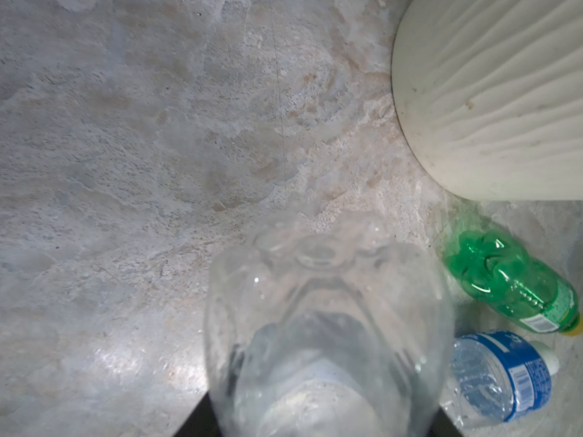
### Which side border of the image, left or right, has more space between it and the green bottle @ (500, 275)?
left

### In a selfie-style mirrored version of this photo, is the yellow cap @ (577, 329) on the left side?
yes

